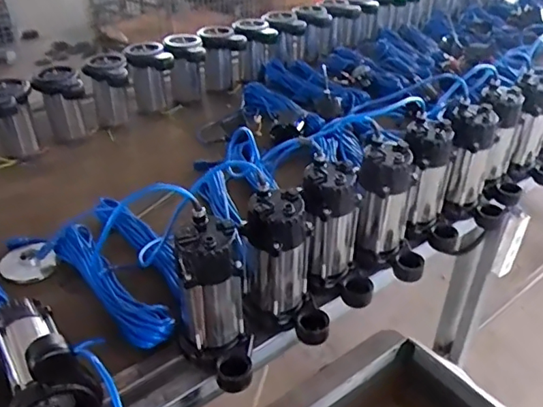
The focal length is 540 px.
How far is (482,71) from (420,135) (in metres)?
0.31

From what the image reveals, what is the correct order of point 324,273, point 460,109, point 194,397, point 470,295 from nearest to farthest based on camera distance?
point 194,397
point 324,273
point 460,109
point 470,295

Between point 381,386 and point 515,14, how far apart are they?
212.2 centimetres

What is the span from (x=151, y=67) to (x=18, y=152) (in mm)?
445

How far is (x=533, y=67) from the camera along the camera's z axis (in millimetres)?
1309

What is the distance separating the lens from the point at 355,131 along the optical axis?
1444 mm

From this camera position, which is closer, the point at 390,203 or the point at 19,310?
the point at 19,310

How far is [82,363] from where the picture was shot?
72.6cm

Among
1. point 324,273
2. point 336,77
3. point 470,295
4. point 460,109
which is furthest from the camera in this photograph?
point 336,77

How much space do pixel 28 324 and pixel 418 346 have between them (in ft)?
2.12

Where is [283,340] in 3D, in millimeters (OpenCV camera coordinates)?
(20, 241, 948)

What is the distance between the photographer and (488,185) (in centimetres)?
126.0

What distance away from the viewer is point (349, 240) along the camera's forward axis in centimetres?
99.8

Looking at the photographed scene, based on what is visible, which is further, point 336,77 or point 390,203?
point 336,77

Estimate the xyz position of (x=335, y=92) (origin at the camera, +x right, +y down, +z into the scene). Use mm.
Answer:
(192, -332, 1623)

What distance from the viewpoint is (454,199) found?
116.5cm

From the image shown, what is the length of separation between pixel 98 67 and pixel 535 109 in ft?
3.80

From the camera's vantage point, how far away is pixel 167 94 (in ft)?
5.79

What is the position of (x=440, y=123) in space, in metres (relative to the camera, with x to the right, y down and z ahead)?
(0.328, -0.156, 1.051)

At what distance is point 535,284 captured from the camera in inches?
79.42

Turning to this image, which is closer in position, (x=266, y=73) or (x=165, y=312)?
(x=165, y=312)

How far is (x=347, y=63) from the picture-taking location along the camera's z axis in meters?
1.85

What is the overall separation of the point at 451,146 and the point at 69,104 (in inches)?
42.81
